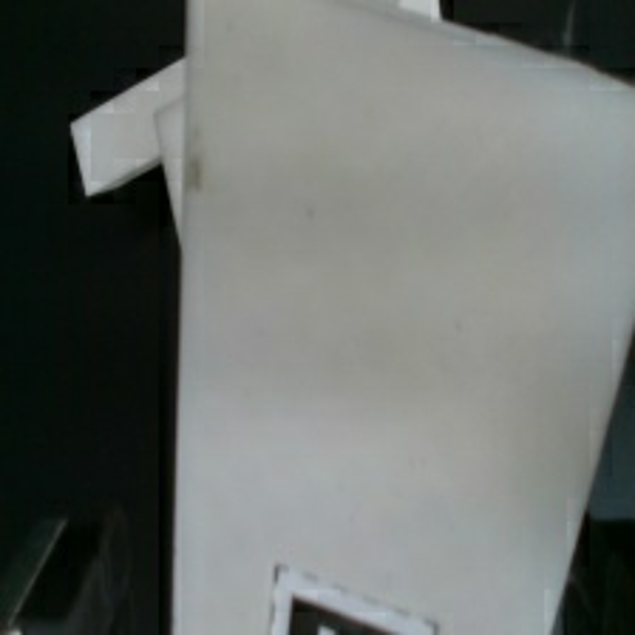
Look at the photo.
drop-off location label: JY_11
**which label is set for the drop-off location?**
The drop-off location label is JY_11.

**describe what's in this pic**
A large off-white flat panel fills most of the view against a dark background, with a small white piece sticking out behind its left edge and part of a white-bordered dark shape at the bottom.

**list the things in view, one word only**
panel

**For this image, is the surface at (134,557) less than 40 cm away from the camera? True or false?**
true

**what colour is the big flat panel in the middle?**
off-white / light grey

